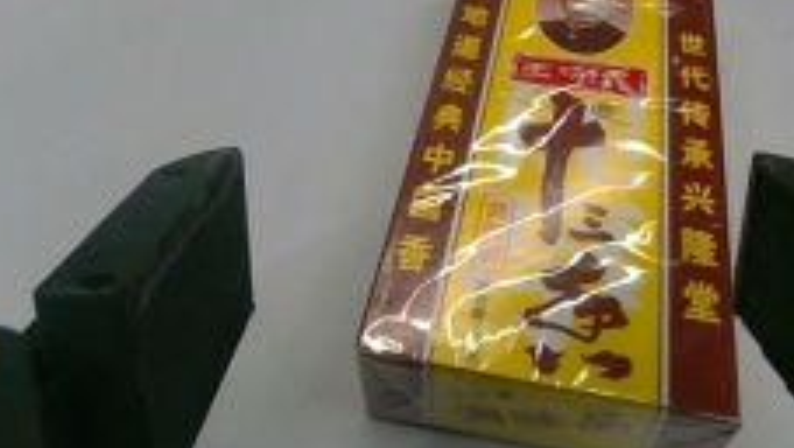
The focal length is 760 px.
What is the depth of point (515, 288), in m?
0.124
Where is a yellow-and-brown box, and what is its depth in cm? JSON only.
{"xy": [547, 337], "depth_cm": 11.8}
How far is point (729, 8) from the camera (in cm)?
21.1
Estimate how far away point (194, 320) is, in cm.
8.1
